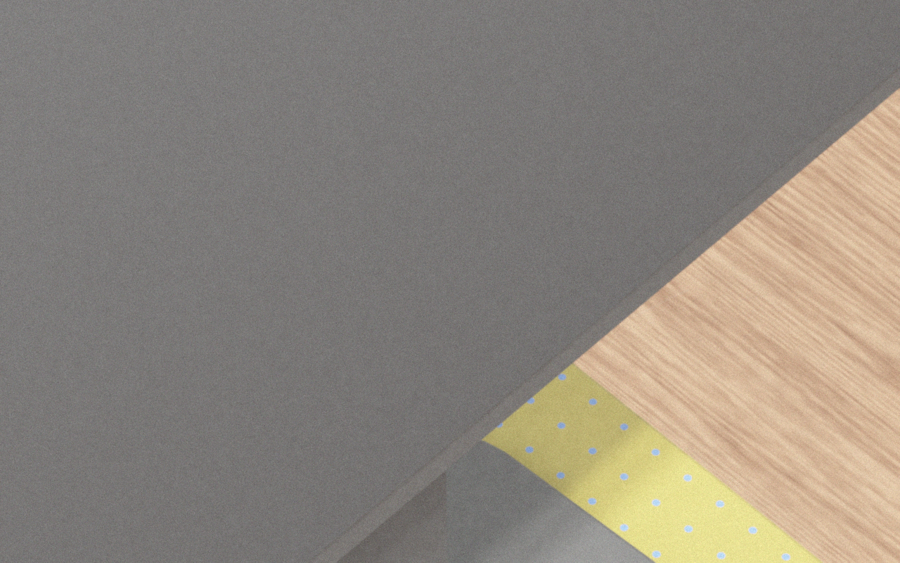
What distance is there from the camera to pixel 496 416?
934 mm

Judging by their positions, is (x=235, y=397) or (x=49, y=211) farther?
(x=235, y=397)

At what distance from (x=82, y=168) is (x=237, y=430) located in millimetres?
126

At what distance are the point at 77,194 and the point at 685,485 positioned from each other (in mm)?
414

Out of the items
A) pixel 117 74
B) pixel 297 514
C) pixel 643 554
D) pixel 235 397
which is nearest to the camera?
pixel 117 74

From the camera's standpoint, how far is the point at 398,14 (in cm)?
78.5

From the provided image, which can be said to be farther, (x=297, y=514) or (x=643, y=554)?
(x=643, y=554)

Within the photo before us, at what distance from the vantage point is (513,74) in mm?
839

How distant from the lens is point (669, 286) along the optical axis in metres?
2.254

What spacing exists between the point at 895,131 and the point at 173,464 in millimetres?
1574

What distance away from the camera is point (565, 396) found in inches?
44.34

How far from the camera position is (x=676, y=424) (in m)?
2.179

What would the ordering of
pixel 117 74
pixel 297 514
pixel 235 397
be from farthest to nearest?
pixel 297 514 > pixel 235 397 > pixel 117 74

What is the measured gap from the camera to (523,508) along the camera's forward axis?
1.084m

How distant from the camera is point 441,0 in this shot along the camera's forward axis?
796 millimetres

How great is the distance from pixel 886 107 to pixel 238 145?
5.353ft

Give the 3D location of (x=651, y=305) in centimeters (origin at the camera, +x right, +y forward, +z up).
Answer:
(13.0, 224.3, -1.6)

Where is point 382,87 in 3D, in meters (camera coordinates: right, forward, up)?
(-0.016, 0.797, 0.044)

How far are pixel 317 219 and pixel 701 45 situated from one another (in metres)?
0.147

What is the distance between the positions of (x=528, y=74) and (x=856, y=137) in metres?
1.515

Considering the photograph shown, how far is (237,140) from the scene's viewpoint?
762mm

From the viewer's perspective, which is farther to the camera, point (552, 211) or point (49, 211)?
point (552, 211)

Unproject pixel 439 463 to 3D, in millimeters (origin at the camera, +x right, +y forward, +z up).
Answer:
(-3, 923, -48)
